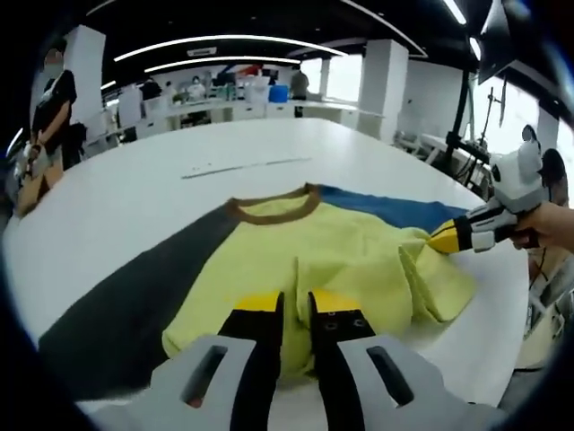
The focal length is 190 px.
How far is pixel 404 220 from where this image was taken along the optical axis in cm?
25.4

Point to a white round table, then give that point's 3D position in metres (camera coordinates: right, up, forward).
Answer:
(135, 189), at (-0.326, 0.049, 0.289)

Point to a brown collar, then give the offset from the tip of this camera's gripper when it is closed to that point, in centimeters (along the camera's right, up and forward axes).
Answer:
(273, 208), offset (-2.5, 5.6, 13.0)

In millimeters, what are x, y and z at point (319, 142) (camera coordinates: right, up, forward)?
(77, 217, 556)

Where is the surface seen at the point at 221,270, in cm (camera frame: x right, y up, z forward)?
(-7.0, -5.6, 16.9)

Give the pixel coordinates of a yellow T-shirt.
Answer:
(332, 260)

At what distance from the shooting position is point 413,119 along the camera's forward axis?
3.092m

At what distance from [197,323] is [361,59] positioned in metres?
5.443

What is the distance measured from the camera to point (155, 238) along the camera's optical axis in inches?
7.68

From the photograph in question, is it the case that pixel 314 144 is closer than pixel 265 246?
No

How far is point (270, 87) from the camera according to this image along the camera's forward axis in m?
2.014

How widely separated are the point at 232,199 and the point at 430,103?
4.525 metres

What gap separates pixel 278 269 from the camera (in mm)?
177

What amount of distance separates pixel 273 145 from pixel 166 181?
29.3cm

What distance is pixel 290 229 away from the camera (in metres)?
0.224

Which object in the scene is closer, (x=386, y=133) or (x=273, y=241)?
(x=273, y=241)

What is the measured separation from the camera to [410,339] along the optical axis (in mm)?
116

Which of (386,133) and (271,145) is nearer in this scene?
(271,145)

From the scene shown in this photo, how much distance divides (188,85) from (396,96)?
570.7cm

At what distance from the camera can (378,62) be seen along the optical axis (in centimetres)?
261.7
